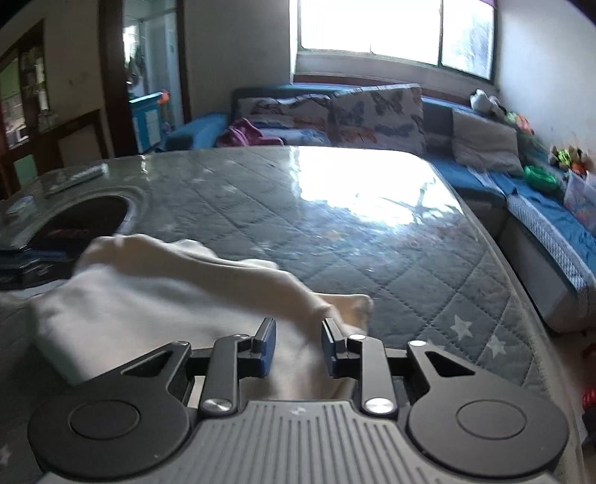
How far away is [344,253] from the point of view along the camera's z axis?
0.283 metres

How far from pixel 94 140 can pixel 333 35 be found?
8.219 ft

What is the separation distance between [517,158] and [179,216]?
227.7 centimetres

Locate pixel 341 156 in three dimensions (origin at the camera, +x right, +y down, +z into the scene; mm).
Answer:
(86, -201, 523)

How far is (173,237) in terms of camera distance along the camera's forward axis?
1.015ft

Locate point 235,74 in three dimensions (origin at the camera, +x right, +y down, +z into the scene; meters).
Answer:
(-0.461, -1.361, 1.698)

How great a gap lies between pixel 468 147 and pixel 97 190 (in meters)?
2.124

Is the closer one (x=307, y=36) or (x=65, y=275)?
(x=65, y=275)

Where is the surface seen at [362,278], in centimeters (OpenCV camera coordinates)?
(6.0, 1.9, 25.4)

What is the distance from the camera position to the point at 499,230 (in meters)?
1.348

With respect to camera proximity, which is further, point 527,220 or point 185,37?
point 185,37

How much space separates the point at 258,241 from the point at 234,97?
1.873 meters

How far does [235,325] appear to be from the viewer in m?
0.195

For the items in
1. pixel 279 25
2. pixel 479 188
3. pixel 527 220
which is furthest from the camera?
pixel 279 25

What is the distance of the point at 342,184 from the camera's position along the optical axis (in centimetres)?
41.4

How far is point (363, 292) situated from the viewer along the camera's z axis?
0.785 feet

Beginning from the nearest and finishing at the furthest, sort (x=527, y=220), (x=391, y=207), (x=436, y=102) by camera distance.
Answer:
(x=391, y=207), (x=527, y=220), (x=436, y=102)

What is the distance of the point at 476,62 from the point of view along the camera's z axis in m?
1.936

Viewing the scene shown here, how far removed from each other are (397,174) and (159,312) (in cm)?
43.2

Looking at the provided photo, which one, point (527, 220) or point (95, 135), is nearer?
point (527, 220)

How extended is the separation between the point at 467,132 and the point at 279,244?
6.632 ft

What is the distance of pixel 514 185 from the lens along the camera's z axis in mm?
1315

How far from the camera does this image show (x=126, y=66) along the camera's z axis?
1807mm
